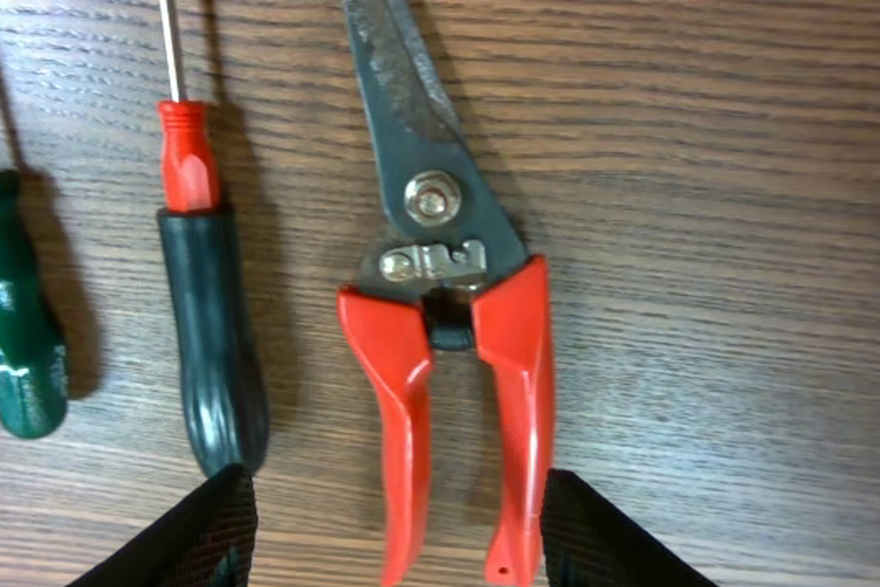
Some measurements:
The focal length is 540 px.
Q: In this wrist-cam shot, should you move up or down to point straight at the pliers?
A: up
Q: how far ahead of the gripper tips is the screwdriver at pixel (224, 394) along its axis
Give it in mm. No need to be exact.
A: 39
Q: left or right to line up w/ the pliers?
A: right
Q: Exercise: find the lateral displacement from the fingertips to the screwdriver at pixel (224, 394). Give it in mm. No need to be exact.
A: 43 to the left
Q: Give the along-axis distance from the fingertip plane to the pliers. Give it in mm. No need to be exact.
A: 48
